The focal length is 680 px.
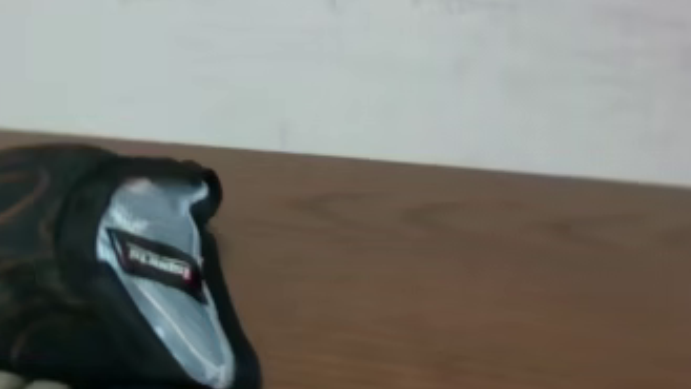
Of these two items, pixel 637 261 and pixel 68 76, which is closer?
pixel 637 261

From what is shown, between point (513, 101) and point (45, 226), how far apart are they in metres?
0.424

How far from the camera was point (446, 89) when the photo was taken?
59.6 cm

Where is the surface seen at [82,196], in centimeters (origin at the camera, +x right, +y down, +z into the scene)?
(-12.4, 0.1, 31.5)

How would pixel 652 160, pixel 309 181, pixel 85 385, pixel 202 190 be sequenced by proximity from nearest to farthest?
1. pixel 85 385
2. pixel 202 190
3. pixel 309 181
4. pixel 652 160

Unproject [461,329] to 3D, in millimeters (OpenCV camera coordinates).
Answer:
(68, 81, 406)

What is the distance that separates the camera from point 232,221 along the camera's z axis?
0.499 meters

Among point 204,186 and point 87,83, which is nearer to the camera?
point 204,186

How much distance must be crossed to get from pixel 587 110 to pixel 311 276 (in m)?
0.304

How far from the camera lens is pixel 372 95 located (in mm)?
599

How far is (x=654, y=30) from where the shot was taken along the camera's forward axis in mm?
574

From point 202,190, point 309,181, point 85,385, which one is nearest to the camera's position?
point 85,385

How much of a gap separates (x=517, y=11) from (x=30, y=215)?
1.369ft

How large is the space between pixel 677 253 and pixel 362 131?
27.0 centimetres

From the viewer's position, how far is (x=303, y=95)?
0.600 m

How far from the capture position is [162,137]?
62.0 centimetres

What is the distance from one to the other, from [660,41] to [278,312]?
0.392m

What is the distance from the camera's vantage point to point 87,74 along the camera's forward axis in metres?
0.597

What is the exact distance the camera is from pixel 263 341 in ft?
1.240

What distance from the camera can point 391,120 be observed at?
610 mm

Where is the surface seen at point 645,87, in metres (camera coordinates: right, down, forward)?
(0.250, -0.088, 0.593)

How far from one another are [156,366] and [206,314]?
40 mm
